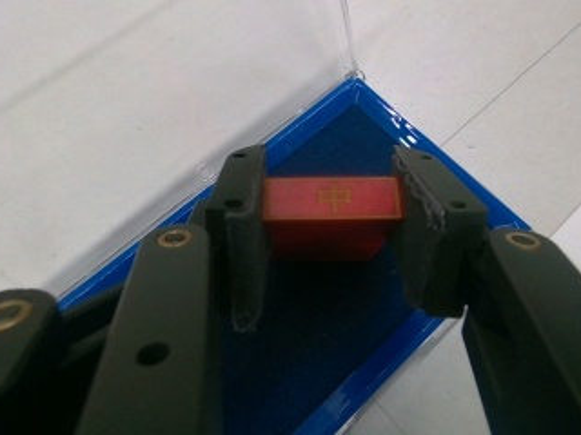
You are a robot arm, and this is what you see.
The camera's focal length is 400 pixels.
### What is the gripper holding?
The gripper is holding a small red block with a gold-coloured mark on it.

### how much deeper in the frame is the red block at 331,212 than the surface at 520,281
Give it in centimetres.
2.4cm

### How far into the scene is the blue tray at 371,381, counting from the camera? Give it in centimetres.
11.3cm

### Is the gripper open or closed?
The gripper is partly open, with its jaws closed around an object.

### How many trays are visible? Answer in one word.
One

